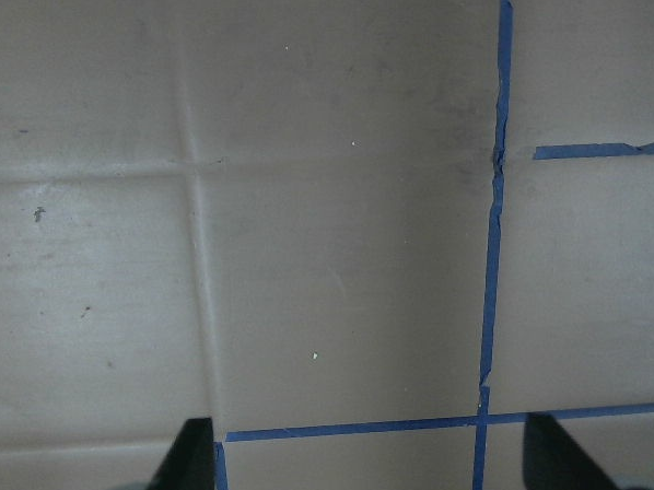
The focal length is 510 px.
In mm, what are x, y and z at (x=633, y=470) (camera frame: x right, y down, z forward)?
(298, 219, 487)

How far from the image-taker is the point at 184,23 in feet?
1.170

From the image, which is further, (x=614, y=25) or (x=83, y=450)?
(x=83, y=450)

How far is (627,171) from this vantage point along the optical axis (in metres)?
0.403

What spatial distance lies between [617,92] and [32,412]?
54.7 cm

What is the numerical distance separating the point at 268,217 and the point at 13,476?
0.334m

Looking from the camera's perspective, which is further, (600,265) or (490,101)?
(600,265)

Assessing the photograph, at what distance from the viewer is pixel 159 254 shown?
0.404 metres

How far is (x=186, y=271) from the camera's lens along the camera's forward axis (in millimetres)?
409

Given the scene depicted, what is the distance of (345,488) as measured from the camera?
0.479 metres

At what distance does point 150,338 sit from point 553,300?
343 millimetres

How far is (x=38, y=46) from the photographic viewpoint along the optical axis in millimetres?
356

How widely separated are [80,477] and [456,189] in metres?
0.418

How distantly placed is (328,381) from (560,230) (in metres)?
0.233

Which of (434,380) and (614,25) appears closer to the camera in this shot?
(614,25)

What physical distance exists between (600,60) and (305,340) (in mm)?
318

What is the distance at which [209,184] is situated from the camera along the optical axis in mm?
390

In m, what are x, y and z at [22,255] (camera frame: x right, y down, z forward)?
(-0.240, 0.008, 0.399)

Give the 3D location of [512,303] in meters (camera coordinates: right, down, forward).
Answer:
(0.158, 0.050, 0.431)

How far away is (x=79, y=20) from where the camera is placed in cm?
35.3

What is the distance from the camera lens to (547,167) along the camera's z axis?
1.310ft
